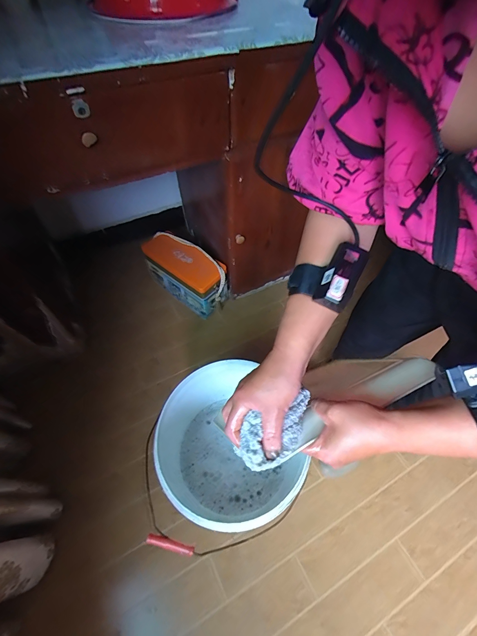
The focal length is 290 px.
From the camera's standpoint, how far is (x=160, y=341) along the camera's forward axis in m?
1.058

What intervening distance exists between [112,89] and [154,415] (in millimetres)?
821

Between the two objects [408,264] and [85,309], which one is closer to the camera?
[408,264]

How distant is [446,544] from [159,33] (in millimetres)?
1352

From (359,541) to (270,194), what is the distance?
3.113 ft

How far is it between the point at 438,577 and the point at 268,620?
1.379 ft

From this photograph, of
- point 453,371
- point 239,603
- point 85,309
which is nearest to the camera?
point 453,371

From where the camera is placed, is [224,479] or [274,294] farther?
[274,294]

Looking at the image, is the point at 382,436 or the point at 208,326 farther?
the point at 208,326

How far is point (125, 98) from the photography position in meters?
0.527

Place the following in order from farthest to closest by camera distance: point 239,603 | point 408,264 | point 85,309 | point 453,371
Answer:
point 85,309 → point 239,603 → point 408,264 → point 453,371

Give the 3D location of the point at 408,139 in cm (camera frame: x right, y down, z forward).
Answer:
(12.0, -12.6, 20.7)

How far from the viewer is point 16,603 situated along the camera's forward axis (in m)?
0.629

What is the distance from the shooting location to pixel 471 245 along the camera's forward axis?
24.5cm

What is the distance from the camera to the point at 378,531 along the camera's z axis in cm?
75.4

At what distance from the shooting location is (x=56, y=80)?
47.4cm

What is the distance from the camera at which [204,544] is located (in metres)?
0.735

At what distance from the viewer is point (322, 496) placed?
0.797 meters

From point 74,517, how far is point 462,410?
0.894m

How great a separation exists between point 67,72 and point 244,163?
0.393 m

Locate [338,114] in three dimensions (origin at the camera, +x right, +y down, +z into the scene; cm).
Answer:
(8.2, -16.6, 24.0)

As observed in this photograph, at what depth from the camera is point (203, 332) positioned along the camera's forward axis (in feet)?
3.626

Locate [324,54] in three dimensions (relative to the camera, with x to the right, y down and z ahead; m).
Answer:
(0.065, -0.199, 0.222)
